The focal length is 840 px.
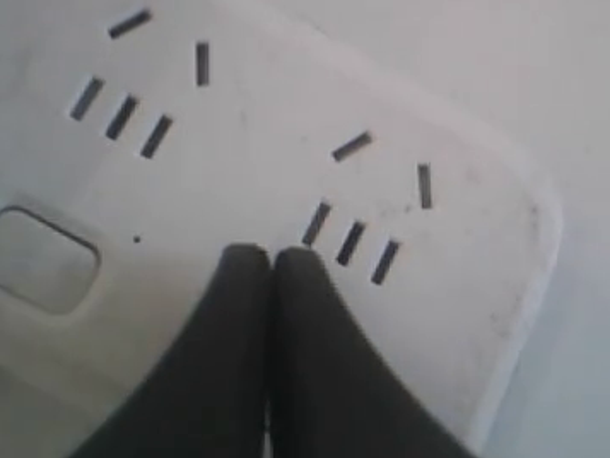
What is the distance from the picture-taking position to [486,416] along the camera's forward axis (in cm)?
15.0

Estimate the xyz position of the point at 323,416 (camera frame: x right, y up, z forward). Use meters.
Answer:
(0.002, -0.018, 0.084)

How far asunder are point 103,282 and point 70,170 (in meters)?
0.020

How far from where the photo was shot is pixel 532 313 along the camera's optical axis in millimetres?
154

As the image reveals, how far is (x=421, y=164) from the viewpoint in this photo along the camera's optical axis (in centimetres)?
15.2

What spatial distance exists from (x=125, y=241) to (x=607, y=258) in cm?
8.8

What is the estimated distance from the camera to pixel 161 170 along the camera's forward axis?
0.474ft

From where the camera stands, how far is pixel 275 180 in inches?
5.79

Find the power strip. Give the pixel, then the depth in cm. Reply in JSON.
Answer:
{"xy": [250, 77], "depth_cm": 14.9}

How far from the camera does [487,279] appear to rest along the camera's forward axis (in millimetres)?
151

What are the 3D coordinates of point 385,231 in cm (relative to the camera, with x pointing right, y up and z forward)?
(1.4, 0.0, 14.9)

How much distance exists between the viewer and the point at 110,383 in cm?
14.0

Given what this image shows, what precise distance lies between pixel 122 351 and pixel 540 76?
9.5 cm

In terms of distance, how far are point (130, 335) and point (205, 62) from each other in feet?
0.160

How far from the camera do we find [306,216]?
0.147 m
